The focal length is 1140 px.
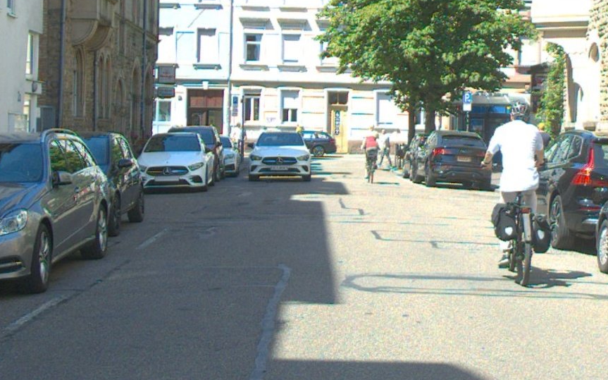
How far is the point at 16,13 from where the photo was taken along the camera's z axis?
1109 inches

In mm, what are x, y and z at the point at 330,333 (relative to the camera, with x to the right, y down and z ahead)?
(199, 1014, 8529)

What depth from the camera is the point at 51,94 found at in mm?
34065

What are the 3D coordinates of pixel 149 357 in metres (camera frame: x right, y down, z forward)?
(-1.03, 1.07, 7.81)

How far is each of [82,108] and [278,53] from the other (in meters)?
35.2

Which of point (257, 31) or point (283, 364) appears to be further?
point (257, 31)

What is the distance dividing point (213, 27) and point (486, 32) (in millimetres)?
32682

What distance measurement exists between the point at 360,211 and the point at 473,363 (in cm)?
1415

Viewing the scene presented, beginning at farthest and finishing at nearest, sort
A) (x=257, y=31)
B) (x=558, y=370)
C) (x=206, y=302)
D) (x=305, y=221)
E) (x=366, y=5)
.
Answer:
(x=257, y=31) > (x=366, y=5) > (x=305, y=221) > (x=206, y=302) > (x=558, y=370)

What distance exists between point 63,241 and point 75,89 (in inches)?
1023

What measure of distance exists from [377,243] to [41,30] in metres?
18.0

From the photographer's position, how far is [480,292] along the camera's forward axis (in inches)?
429

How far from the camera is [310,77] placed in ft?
234

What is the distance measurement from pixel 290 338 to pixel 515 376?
6.37ft

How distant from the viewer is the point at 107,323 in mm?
8987

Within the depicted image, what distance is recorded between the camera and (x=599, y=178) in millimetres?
14899

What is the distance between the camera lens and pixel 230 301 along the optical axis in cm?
1021

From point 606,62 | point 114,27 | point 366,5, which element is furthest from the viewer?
point 366,5

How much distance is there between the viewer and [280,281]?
11553 mm

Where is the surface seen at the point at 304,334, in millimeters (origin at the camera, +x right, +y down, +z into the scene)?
(10, 1007, 8412)

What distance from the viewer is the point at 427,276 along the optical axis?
12025 mm

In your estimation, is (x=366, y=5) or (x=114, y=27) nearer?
(x=114, y=27)

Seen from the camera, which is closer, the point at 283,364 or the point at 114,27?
the point at 283,364
